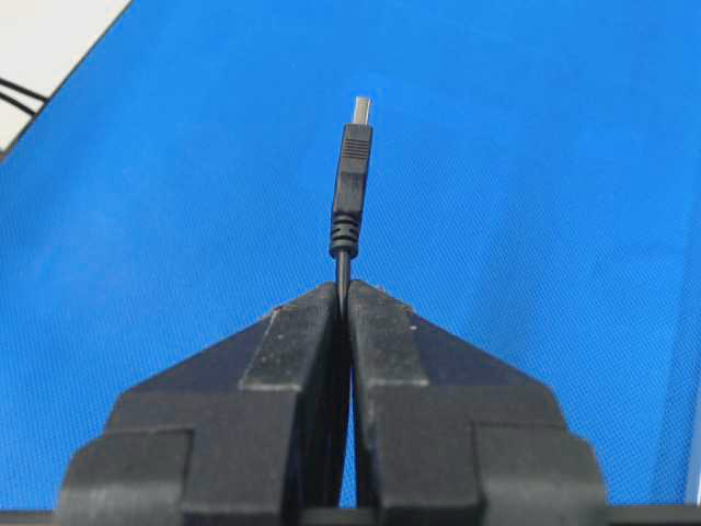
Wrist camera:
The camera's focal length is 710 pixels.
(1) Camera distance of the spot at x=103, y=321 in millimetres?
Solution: around 241 mm
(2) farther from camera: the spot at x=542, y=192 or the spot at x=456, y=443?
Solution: the spot at x=542, y=192
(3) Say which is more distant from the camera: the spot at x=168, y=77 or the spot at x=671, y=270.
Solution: the spot at x=168, y=77
